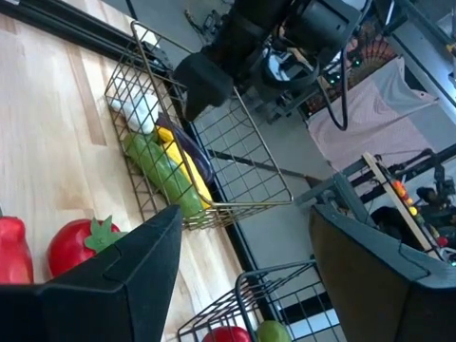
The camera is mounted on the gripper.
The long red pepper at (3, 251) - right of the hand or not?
No
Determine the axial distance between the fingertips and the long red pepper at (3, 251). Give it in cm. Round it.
Approximately 10 cm.
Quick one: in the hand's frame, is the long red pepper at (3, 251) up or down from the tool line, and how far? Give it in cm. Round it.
Down 9 cm.
